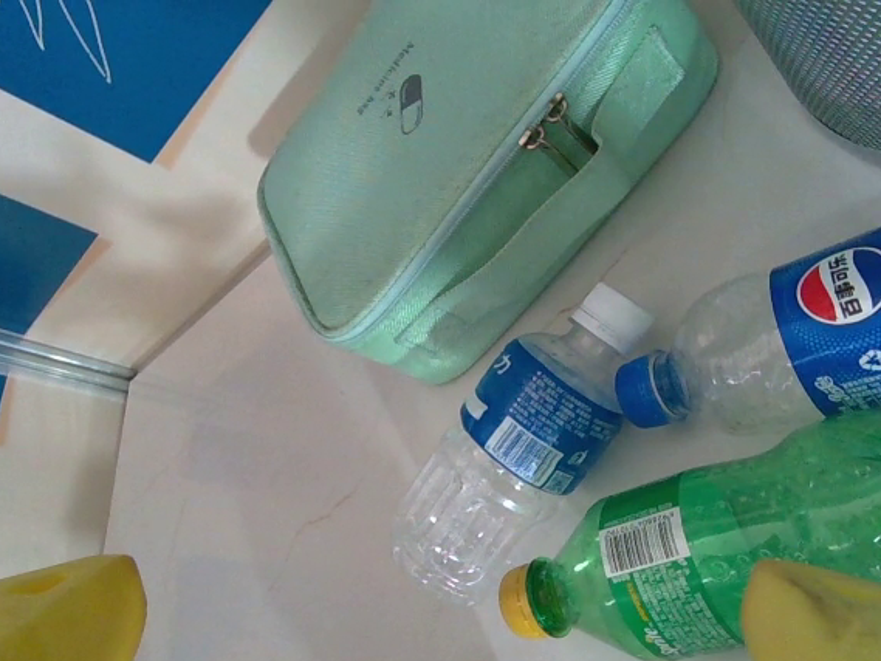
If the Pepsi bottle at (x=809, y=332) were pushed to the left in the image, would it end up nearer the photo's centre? yes
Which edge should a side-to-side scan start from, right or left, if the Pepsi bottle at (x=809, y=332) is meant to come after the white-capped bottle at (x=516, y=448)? left
